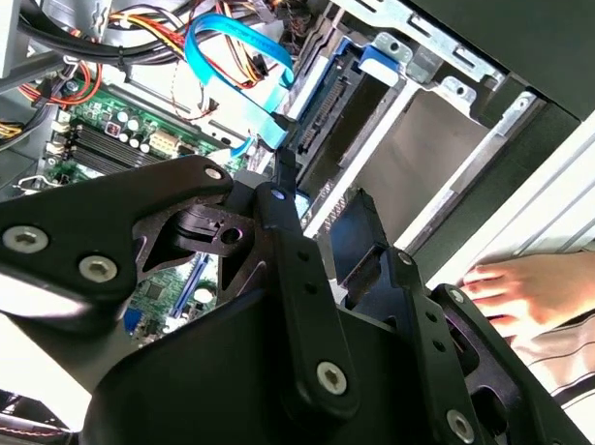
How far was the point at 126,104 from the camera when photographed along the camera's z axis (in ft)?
1.00

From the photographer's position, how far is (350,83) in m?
0.17

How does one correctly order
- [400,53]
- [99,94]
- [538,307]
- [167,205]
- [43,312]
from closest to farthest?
1. [43,312]
2. [167,205]
3. [400,53]
4. [99,94]
5. [538,307]

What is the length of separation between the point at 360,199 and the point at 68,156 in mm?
273

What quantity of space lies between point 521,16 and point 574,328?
39.6cm

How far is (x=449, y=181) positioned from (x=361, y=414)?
137 millimetres

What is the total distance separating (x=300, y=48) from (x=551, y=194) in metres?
0.29

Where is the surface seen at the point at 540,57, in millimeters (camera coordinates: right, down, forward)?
(93, -63, 145)

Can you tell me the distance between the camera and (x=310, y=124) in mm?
179

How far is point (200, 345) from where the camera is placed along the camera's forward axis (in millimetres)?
67

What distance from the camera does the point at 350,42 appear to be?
0.16 m

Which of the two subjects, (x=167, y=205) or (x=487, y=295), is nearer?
(x=167, y=205)

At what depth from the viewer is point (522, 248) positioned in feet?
1.37

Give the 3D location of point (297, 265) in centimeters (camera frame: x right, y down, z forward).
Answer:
(0.0, 1.0, 8.7)

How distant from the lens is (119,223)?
75mm

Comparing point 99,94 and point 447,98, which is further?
point 99,94

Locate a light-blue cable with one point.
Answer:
[236,46]

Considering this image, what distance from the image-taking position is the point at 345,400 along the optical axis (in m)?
0.06
